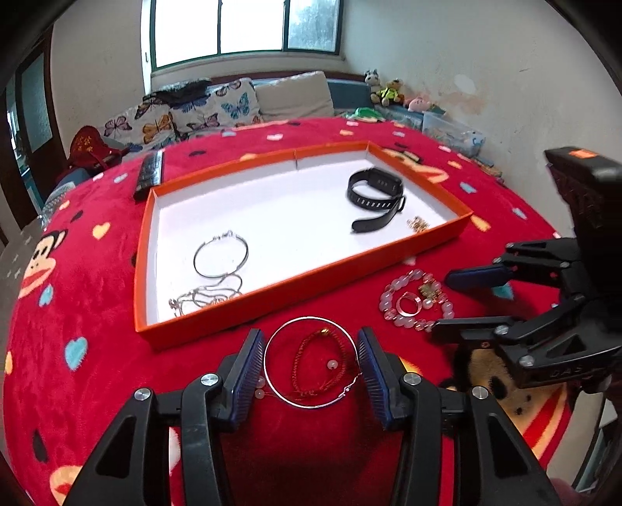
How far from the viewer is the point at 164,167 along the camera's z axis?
32.2 centimetres

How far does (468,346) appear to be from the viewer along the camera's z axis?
121 mm

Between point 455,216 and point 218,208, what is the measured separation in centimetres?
25.6

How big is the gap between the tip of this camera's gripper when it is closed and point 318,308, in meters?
0.04

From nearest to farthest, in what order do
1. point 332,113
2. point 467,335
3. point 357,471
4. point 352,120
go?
point 357,471, point 467,335, point 352,120, point 332,113

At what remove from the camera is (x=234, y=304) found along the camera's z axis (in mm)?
134

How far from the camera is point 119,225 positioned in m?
0.23

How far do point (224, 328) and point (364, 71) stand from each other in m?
2.76

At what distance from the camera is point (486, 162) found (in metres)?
1.27

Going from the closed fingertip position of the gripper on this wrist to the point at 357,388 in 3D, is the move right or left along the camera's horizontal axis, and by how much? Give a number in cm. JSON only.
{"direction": "right", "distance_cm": 2.7}

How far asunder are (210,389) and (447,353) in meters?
0.15

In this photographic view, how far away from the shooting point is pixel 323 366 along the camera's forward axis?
0.453 feet

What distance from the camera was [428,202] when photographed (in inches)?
9.84

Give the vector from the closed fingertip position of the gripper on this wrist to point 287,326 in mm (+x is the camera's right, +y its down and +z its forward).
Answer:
(-16, 2, 24)

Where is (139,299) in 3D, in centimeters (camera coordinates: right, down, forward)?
(-12.0, 1.9, 13.5)

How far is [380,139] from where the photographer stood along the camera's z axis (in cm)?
43.2

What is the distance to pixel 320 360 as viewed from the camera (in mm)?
141

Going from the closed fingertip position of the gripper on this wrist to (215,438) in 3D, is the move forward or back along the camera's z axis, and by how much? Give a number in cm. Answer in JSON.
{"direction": "back", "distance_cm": 7.2}

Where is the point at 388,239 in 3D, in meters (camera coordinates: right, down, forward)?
(0.072, -0.029, 0.214)

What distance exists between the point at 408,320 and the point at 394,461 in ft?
0.32

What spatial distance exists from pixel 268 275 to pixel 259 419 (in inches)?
4.17

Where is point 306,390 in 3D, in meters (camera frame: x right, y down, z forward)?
(-0.003, 0.069, 0.128)

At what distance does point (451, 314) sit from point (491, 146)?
5.935 feet

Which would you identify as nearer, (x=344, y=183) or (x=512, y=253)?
(x=512, y=253)

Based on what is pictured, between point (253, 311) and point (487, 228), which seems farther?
point (487, 228)

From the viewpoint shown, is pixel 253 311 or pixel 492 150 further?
pixel 492 150

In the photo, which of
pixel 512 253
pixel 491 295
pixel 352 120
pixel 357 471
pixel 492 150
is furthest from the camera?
pixel 492 150
